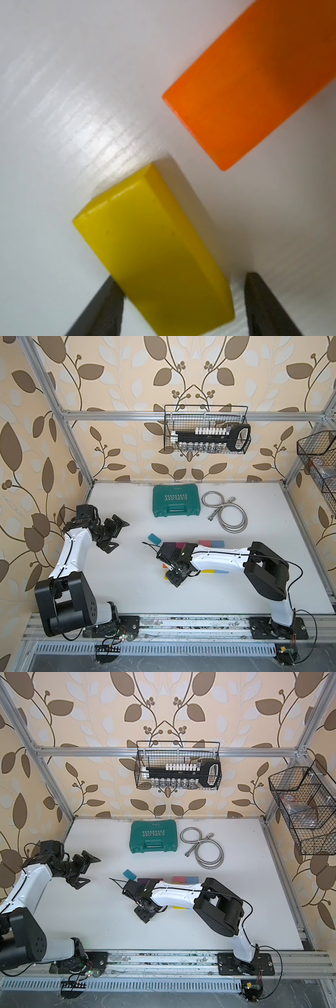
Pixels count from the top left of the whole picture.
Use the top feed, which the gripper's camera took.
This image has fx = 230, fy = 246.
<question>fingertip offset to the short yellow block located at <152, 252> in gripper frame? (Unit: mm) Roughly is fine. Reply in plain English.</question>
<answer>To bring the fingertips to the short yellow block located at <152, 252>, the gripper must move 9 millimeters left, 30 millimeters up and 8 millimeters back.</answer>
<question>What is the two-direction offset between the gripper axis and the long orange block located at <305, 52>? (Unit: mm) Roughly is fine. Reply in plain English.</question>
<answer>The lateral and vertical move bringing the gripper in line with the long orange block located at <305, 52> is 34 millimeters right and 84 millimeters up.</answer>
